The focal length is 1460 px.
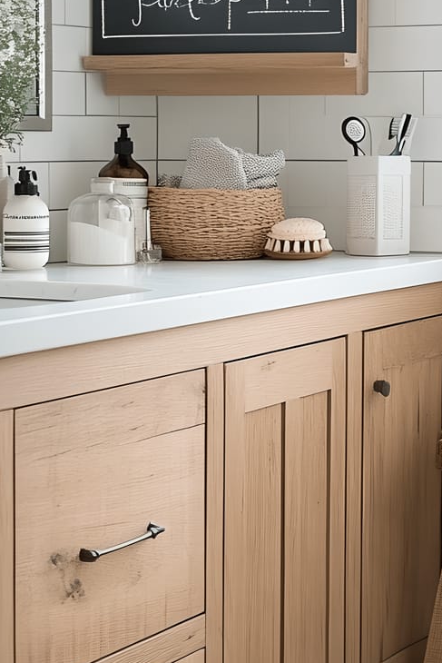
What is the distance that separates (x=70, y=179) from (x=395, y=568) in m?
1.05

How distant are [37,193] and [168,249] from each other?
1.39ft

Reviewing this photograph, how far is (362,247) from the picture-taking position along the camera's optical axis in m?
3.00

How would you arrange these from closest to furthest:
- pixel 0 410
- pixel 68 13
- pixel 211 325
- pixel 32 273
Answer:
1. pixel 0 410
2. pixel 211 325
3. pixel 32 273
4. pixel 68 13

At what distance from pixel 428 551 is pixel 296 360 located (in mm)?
743

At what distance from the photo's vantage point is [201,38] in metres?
3.15

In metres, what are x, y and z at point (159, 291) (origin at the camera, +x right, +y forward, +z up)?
(-0.09, 2.16, 0.06)

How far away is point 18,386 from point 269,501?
2.33 ft

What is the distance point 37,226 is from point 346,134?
2.54ft

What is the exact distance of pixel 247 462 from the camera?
2.31 meters

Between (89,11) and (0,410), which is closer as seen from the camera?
(0,410)

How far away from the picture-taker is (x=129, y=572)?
2.04m

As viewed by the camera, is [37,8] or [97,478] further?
[37,8]

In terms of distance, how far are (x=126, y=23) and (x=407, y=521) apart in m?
1.23

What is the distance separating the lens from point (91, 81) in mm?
3196

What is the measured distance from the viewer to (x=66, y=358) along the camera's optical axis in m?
1.87

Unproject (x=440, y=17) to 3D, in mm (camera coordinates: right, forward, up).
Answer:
(469, 3064, 671)

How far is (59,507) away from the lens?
1.88 m

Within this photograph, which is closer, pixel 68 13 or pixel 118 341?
pixel 118 341

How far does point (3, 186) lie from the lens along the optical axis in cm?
270

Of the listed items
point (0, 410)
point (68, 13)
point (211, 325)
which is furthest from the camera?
point (68, 13)

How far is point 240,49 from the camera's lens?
3.12 m

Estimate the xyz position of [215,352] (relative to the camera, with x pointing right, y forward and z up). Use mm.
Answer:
(-8, 2209, -32)
